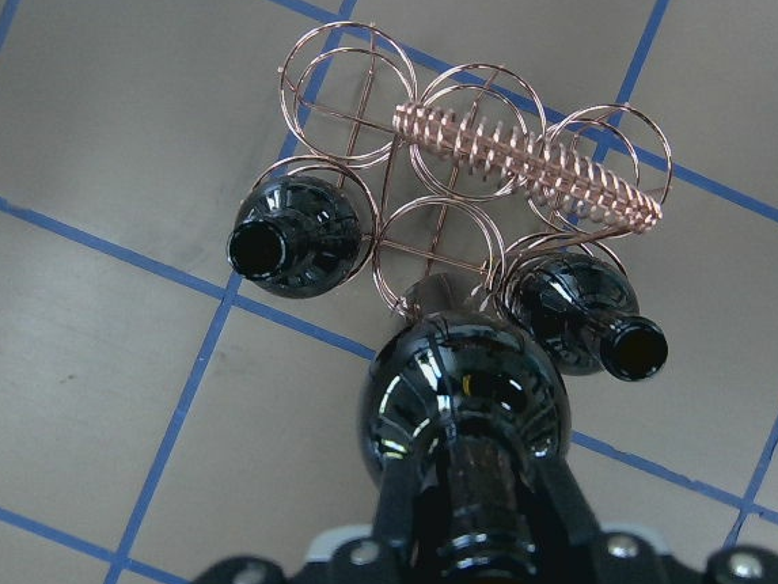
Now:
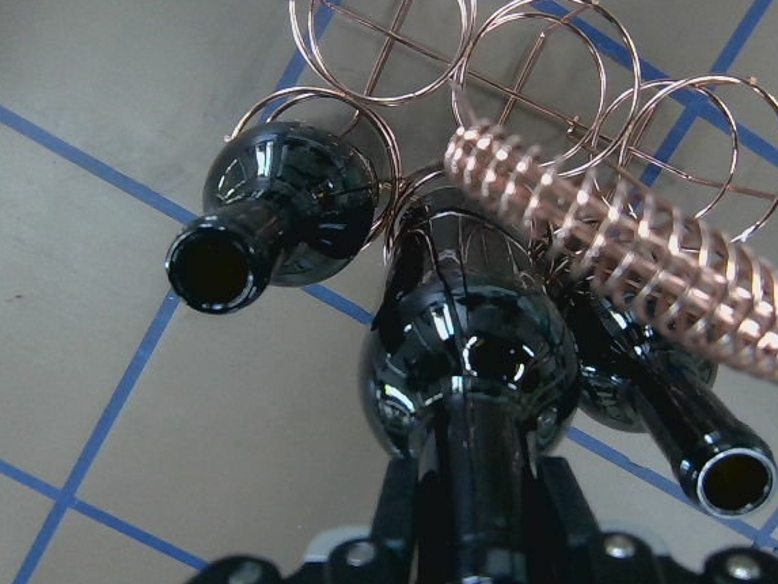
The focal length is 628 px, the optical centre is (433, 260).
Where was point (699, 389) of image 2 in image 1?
[609, 309]
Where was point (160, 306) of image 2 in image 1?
[192, 367]
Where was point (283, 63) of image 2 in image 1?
[275, 152]
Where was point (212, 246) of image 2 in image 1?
[253, 236]
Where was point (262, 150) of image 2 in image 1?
[272, 196]
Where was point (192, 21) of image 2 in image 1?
[200, 131]
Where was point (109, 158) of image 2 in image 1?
[141, 248]
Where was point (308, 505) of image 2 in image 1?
hidden
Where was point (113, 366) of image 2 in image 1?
[155, 427]
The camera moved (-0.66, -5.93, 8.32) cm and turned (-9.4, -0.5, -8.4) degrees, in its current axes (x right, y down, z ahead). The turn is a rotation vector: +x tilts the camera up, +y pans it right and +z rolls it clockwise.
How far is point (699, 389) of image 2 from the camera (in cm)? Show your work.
Match in image 1: (609, 309)
Lens distortion: small
Corrected for the turn = (609, 309) rotated by (9.4, 0.5, 8.4) degrees = (613, 232)
Shift in y = 232 - 389 = -157 px
Pixels from centre = 232 - 260 = -28 px
Depth = (focal length * move down - pixels from centre * move ahead) / shift = (628 * (-5.93) - (-28) * 8.32) / (-157) = (-3724.04 - (-232.96)) / (-157) = -3491.08 / (-157) = 22.2 cm
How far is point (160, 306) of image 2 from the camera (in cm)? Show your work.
Match in image 1: (192, 367)
Lens distortion: small
Corrected for the turn = (192, 367) rotated by (9.4, 0.5, 8.4) degrees = (195, 228)
Shift in y = 228 - 306 = -78 px
Pixels from centre = 228 - 260 = -32 px
Depth = (focal length * move down - pixels from centre * move ahead) / shift = (628 * (-5.93) - (-32) * 8.32) / (-78) = (-3724.04 - (-266.24)) / (-78) = -3457.8 / (-78) = 44.3 cm
